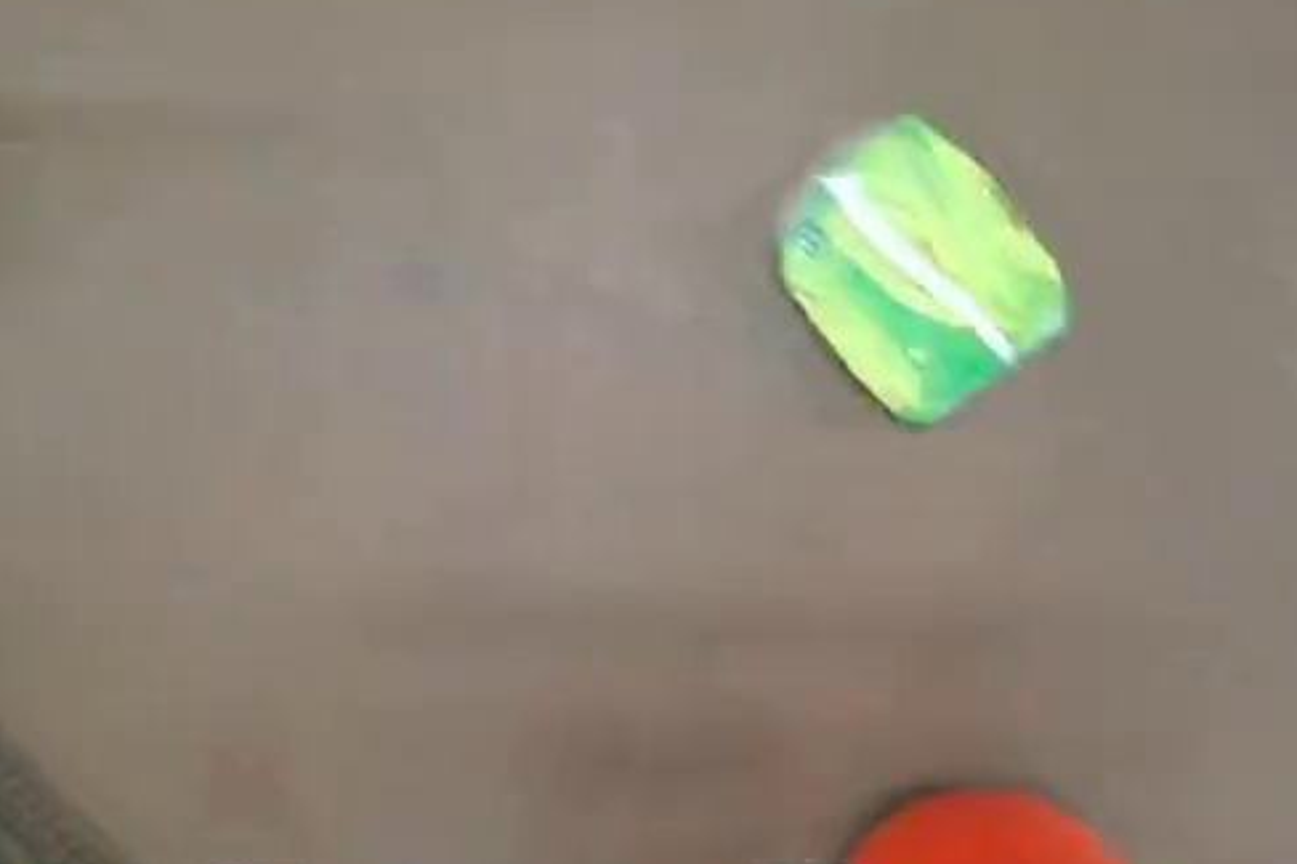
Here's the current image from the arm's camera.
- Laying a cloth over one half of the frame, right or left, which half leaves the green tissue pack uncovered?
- Left
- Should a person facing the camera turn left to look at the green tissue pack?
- Yes
